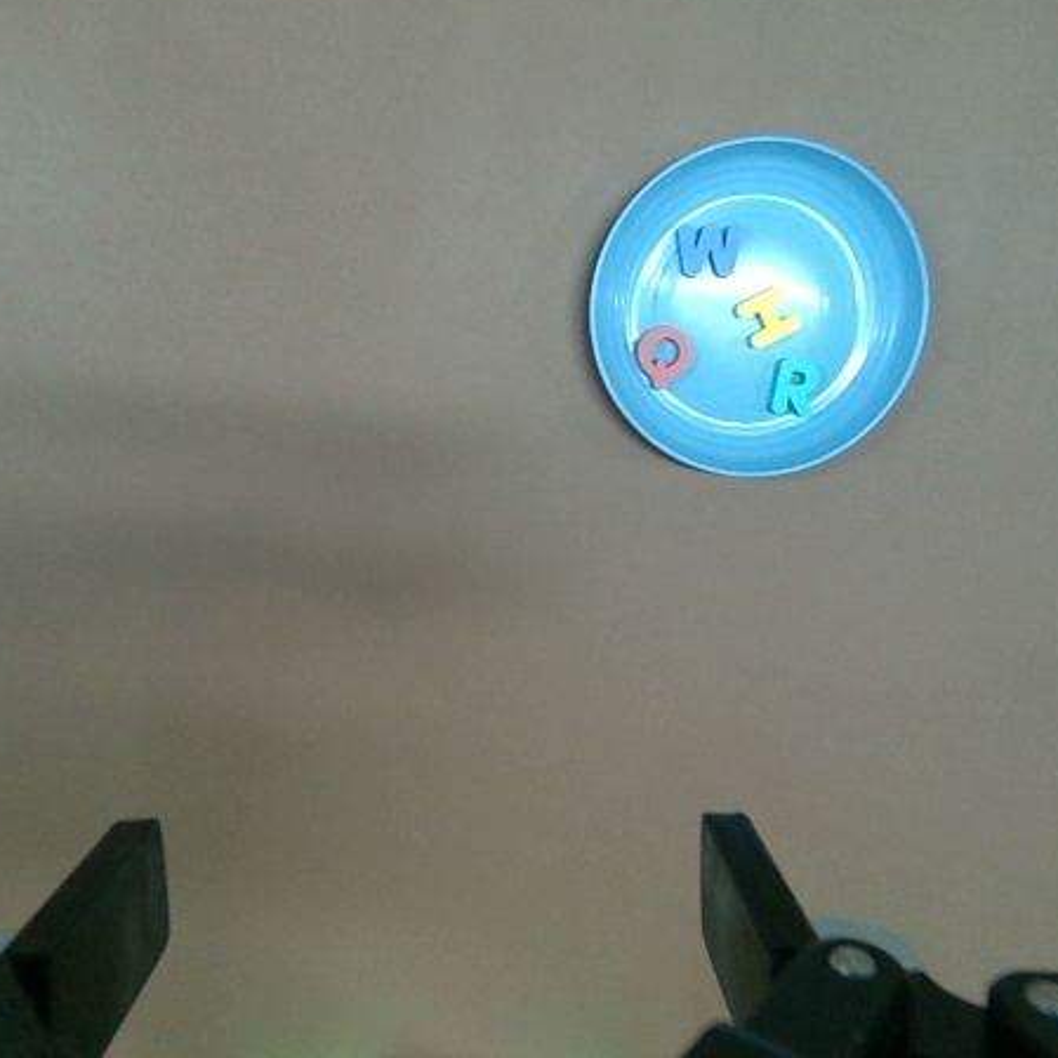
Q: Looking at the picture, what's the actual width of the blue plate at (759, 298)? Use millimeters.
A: 195
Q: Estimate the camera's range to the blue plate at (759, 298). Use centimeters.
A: 55
